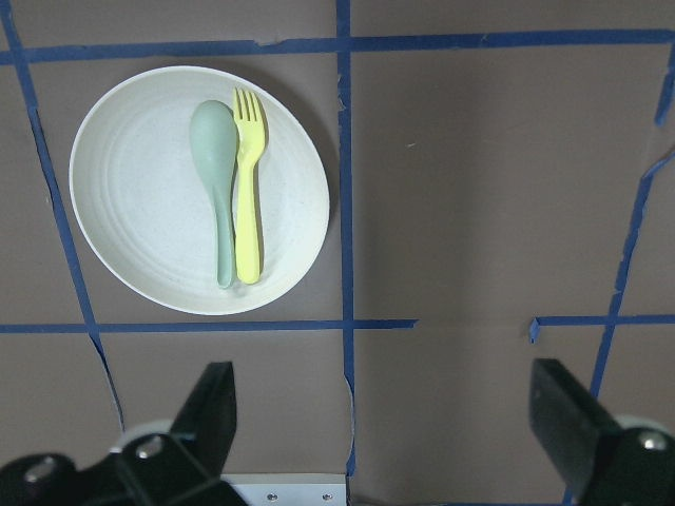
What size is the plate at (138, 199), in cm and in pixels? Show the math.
True size ≈ 19.7 cm
Edges: (70, 190), (328, 190)
Size in pixels = 328 − 70 = 258 px
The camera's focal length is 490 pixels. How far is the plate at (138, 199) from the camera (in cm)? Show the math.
Depth = focal length × true size / size in pixels = 490 × 19.7 / 258 = 37.4 cm
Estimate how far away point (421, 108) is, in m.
0.374
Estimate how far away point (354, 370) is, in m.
0.475
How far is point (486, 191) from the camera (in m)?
0.399
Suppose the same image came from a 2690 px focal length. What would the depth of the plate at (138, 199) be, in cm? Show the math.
Depth = focal length × true size / size in pixels = 2690 × 19.7 / 258 = 205.4 cm
